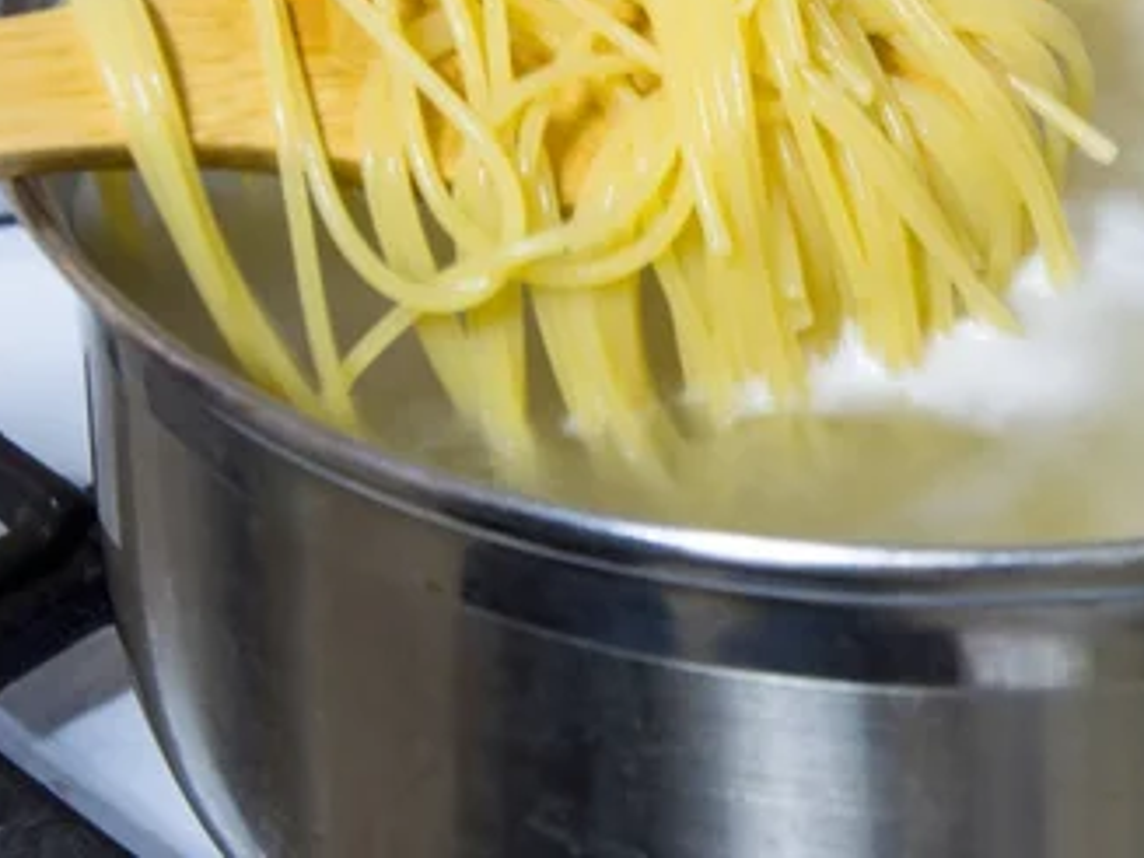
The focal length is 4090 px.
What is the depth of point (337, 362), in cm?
57.3
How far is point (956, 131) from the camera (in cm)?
59.1
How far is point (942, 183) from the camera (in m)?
0.591
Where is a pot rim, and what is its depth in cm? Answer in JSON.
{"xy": [1072, 558], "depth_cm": 44.7}
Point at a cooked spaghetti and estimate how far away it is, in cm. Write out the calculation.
Position in the image: (669, 89)
Endpoints: (124, 110), (1089, 96)
Size in the image = √((1089 - 124)² + (110 - 96)²) = 965 px
Actual size ≈ 13.8 cm
Depth = focal length × actual size / size in the image = 4090 × 13.8 / 965 = 58.5 cm
